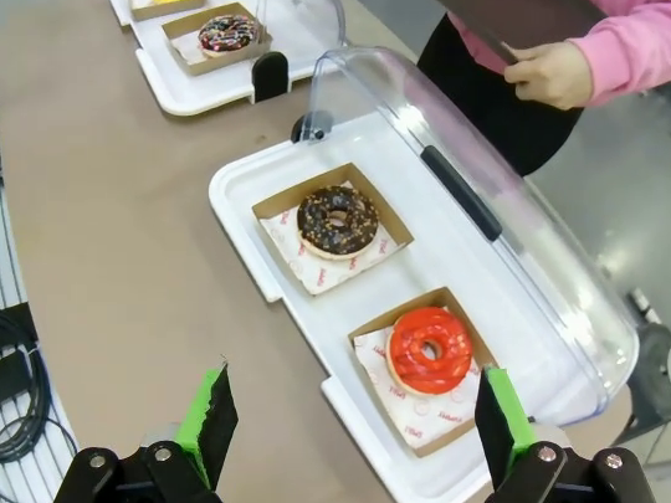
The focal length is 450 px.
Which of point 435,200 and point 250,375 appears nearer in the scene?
point 250,375

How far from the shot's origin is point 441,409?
0.443m

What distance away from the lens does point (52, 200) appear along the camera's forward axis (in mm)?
501

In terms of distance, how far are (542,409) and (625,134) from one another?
244.4 cm

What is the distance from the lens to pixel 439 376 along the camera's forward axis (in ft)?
1.415

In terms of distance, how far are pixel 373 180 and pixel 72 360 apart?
1.386 feet

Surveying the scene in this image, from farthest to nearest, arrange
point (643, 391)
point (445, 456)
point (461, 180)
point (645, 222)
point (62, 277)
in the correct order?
1. point (645, 222)
2. point (643, 391)
3. point (62, 277)
4. point (445, 456)
5. point (461, 180)

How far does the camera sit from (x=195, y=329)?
45.7cm

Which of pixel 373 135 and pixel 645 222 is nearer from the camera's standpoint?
pixel 373 135

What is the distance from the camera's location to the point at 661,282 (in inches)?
67.99

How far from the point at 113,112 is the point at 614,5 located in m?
0.714

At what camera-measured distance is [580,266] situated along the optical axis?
1.159 ft

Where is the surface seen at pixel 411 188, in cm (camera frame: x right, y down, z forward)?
(10.0, -8.3, 58.1)

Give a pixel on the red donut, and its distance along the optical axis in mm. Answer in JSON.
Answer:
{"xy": [431, 349], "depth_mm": 466}

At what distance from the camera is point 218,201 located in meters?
0.501

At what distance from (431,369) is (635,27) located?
435mm

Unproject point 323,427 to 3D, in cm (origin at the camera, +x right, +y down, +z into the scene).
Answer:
(-1.2, 17.7, 42.9)

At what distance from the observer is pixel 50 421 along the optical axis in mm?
501
